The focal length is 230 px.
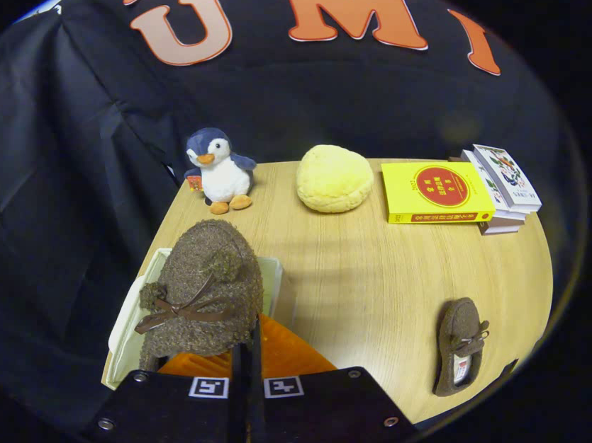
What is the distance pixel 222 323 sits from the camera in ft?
0.33

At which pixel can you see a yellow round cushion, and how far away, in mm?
[334, 179], 442 mm

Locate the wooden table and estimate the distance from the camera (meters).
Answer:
[376,283], 0.405 meters

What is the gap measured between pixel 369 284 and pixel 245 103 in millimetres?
624

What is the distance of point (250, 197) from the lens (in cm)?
58.7

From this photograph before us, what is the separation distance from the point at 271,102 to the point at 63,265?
849 millimetres

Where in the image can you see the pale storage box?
[126, 323]

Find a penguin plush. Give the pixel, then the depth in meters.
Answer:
(220, 170), 0.497 meters

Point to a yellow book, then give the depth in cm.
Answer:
(435, 193), 45.2 cm

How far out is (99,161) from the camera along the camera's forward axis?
586mm

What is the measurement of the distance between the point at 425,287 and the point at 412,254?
0.273ft

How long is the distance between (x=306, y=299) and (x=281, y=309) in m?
0.13

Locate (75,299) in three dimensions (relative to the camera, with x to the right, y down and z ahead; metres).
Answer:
(-0.669, 0.294, 0.440)

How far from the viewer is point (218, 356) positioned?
0.293ft

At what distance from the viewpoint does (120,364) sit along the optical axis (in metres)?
0.18

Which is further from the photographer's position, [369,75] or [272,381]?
[369,75]

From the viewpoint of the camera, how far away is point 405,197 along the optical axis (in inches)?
18.44

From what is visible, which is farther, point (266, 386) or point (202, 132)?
point (202, 132)

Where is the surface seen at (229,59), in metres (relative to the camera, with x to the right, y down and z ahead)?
(-0.148, -0.507, 0.462)

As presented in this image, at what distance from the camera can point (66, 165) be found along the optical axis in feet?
1.50

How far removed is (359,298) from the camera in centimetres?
39.0

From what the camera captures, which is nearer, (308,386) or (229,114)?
(308,386)

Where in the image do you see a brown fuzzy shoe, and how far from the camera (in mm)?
(203,291), 112 mm
